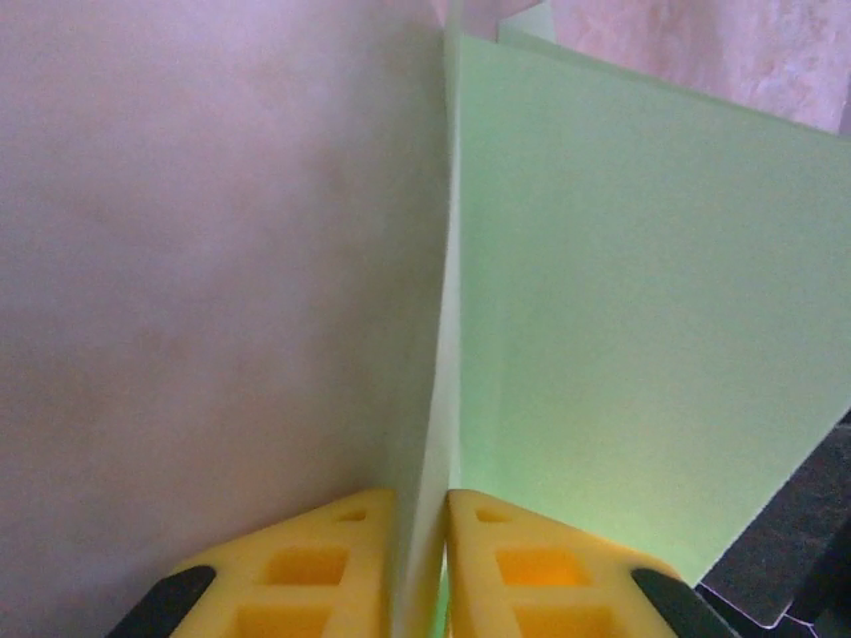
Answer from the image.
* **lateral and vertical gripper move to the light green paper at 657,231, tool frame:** right 38 mm; up 49 mm
